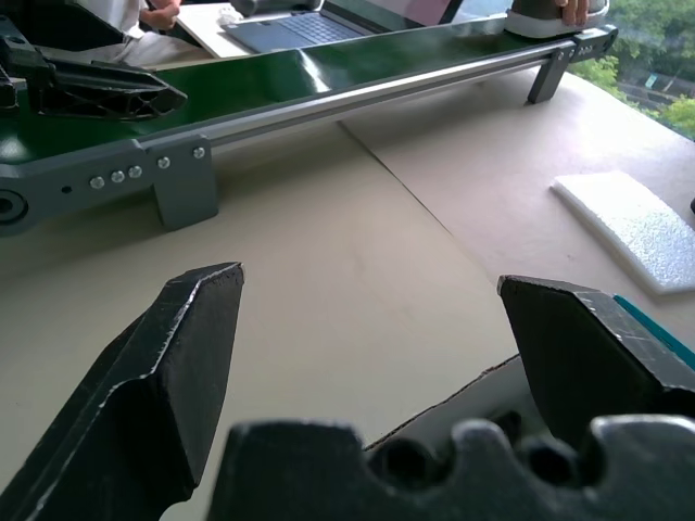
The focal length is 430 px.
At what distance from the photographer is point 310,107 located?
1.041 ft

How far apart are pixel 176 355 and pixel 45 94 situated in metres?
0.210

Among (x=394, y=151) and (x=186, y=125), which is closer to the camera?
(x=186, y=125)

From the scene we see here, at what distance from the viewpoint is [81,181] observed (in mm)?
229

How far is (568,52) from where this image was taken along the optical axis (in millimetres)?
495

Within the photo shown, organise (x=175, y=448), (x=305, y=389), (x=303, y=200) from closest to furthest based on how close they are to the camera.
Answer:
(x=175, y=448), (x=305, y=389), (x=303, y=200)

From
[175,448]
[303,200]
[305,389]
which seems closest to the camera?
[175,448]

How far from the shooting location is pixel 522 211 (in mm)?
382

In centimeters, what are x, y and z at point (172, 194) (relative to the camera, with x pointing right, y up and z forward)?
(-11.3, 4.4, 28.3)

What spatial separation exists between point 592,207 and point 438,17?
1.194 ft

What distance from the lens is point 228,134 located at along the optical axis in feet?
0.940

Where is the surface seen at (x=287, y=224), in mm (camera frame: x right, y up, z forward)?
(-42, 28, 332)

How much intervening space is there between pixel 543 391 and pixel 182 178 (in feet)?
0.842

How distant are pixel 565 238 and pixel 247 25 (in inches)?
20.76

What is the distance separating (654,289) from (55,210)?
40.8 cm

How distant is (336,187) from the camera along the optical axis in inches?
14.67

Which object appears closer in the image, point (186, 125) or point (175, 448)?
point (175, 448)

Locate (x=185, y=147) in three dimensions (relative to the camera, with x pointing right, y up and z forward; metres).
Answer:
(-0.098, 0.071, 0.265)

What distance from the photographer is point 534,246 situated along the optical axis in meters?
0.347

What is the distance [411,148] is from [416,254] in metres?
0.154

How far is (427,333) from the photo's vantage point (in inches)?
10.66

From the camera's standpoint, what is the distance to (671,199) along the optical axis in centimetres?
41.8

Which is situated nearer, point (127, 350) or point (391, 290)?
point (127, 350)
